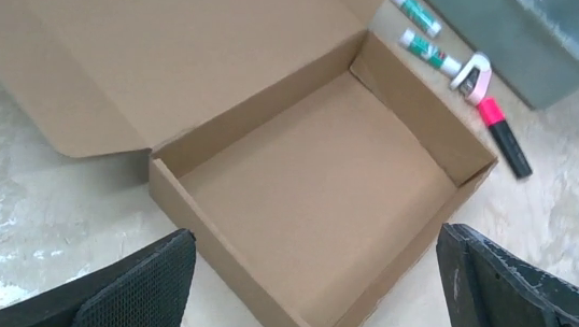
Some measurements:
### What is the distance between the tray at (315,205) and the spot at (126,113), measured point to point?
Straight line: 17.4 centimeters.

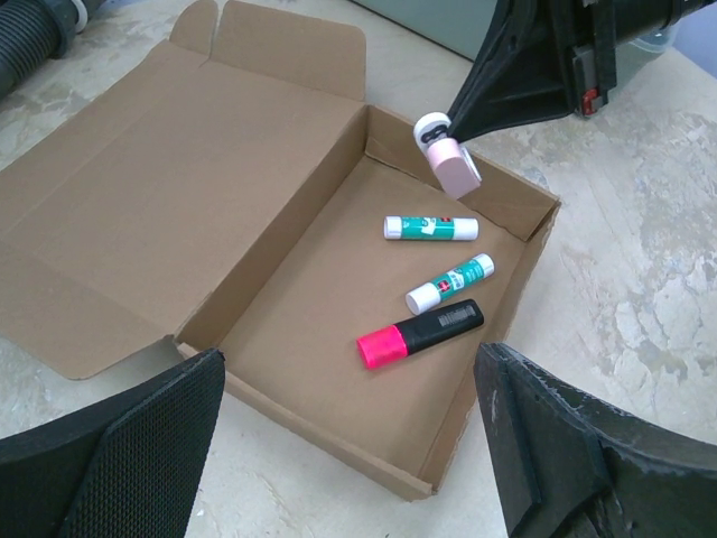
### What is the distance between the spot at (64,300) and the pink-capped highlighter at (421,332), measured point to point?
Straight line: 25.0 centimeters.

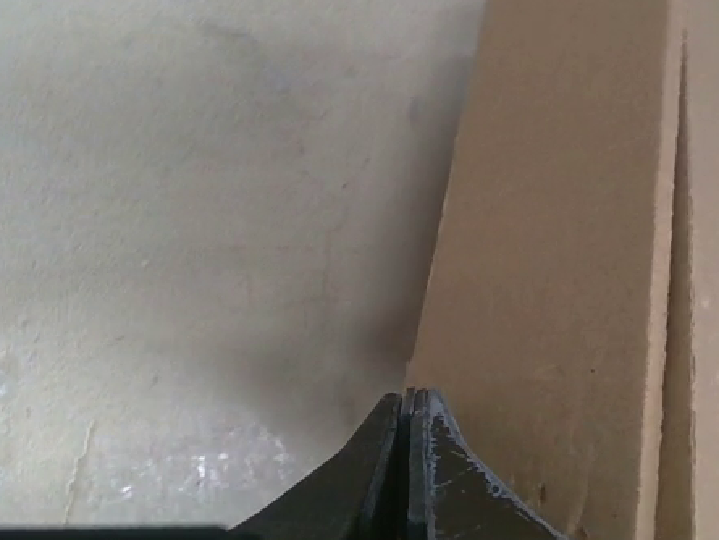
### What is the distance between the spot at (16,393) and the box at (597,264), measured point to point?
Straight line: 16.5 centimeters.

